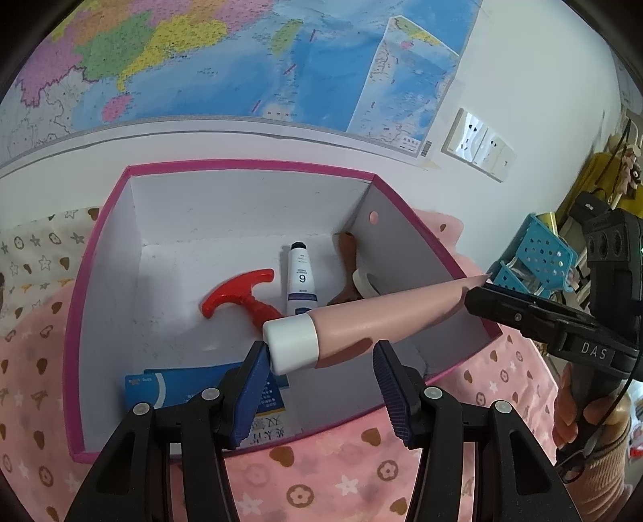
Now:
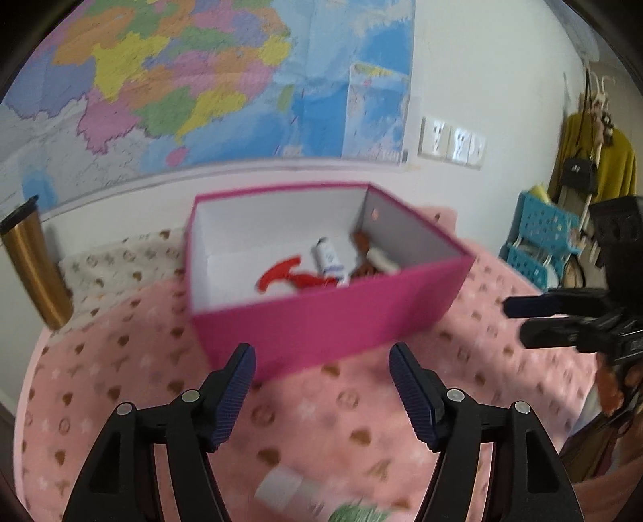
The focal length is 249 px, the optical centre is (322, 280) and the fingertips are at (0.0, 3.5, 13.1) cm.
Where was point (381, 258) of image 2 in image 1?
[370, 286]
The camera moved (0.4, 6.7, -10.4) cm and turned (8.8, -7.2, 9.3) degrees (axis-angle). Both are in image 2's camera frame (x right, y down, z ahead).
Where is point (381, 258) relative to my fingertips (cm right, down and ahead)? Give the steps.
In image 1: (370, 286)
Lens distortion: small
Corrected for the turn = (370, 286) rotated by (-8.8, 7.2, -9.3) degrees = (408, 315)
Disparity in y = 315 - 258 = 57 px
Pixels from centre = 315 - 280 = 35 px
Depth = (focal length * move down - pixels from centre * move ahead) / disparity = (249 * 6.7 - 35 * (-10.4)) / 57 = (1668.3 - (-364)) / 57 = 2032.3 / 57 = 35.7 cm
Right of the camera ~ 8.7 cm
Down from the camera ~ -3.2 cm
Offset = (right, down, depth) - fingertips = (8.7, -3.2, 35.7) - (0.0, 3.5, 13.1) = (8.7, -6.7, 22.6) cm
Is that point where the fingertips would close? no
